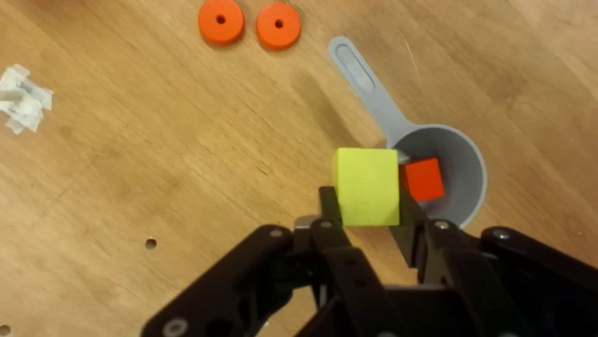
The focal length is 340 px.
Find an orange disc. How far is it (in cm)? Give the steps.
Pixel: (279, 22)
Edges: (257, 33), (299, 19)
Size in the image = √((299 − 257)² + (33 − 19)²) = 44 px
True size ≈ 3.7 cm
Depth = focal length × true size / size in the image = 340 × 3.7 / 44 = 28.6 cm
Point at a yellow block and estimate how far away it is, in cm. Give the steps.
Pixel: (364, 166)
Edges: (365, 149), (365, 225)
Size in the image = 225 − 149 = 76 px
True size ≈ 3.3 cm
Depth = focal length × true size / size in the image = 340 × 3.3 / 76 = 14.8 cm
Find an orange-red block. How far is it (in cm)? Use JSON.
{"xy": [420, 179], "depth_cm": 27.0}
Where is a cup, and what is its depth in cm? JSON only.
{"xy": [428, 141], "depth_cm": 27.9}
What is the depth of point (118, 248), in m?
0.287
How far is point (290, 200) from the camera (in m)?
0.302
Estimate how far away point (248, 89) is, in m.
0.292
